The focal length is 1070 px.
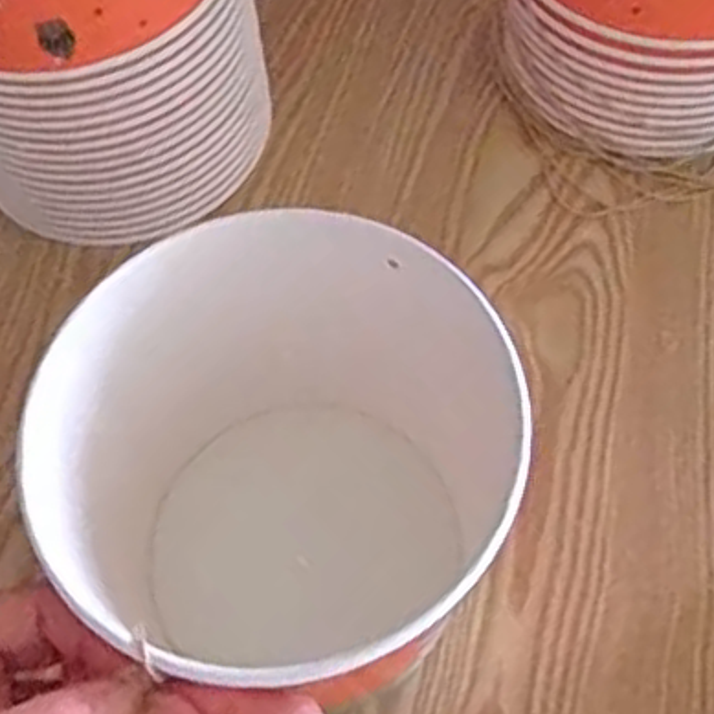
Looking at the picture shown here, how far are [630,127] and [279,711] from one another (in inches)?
14.04

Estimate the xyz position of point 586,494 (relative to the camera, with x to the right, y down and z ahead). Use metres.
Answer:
(0.099, 0.058, 0.477)

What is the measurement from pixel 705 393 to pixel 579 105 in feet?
0.53

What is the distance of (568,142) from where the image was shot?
56.6 centimetres

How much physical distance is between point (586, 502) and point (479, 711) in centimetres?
9.8

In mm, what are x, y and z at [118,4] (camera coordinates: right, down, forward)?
(-98, -144, 423)

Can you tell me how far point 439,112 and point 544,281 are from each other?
12.3cm

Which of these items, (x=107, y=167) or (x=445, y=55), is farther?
(x=445, y=55)

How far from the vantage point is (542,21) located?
521mm

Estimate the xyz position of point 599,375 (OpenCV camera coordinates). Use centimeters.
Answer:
(11.2, 0.7, 50.5)

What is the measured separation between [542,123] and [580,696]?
0.952ft

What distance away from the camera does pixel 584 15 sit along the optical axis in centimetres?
50.2

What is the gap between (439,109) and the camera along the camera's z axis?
58.7cm

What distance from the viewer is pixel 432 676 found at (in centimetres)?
44.5

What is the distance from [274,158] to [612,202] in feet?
0.59

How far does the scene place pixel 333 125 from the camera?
582 millimetres

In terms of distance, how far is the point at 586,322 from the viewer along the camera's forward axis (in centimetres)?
51.8

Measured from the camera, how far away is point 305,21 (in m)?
0.62

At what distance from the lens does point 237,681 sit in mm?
316
